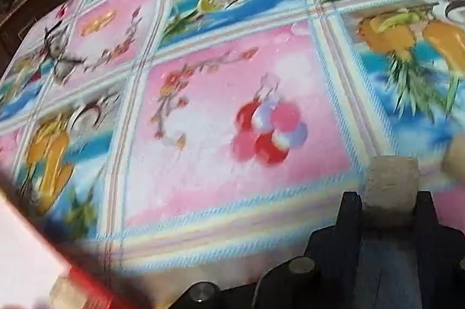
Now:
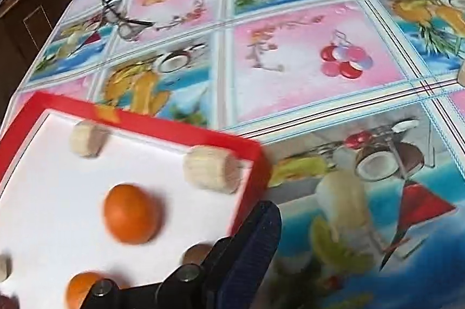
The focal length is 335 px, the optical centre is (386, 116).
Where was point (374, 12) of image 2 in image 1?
[330, 38]
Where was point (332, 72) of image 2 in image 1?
[244, 152]
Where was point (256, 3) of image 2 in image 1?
[186, 30]
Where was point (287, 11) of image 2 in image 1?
[216, 41]
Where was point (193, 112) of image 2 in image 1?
[86, 201]
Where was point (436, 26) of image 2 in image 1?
[421, 58]
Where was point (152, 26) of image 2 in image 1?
[82, 64]
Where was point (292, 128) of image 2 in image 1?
[178, 252]
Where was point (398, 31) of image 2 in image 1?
[358, 72]
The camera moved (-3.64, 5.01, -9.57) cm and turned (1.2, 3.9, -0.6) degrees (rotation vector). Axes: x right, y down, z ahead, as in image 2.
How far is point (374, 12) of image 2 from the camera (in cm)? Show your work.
Same point in image 1: (330, 38)
Lens distortion: small
Corrected for the turn = (330, 38) rotated by (-1.2, -3.9, 0.6) degrees = (307, 44)
Disparity in x = 307 - 374 = -67 px
Pixels from centre = 307 - 386 = -79 px
Depth = (focal length * move right - pixels from centre * move ahead) / disparity = (335 * (-3.64) - (-79) * (-9.57)) / (-67) = (-1219.4 - 756.03) / (-67) = -1975.43 / (-67) = 29.5 cm
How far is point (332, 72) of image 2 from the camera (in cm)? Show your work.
Same point in image 1: (244, 152)
Lens distortion: too large to triangulate
Depth ≈ 23.4 cm
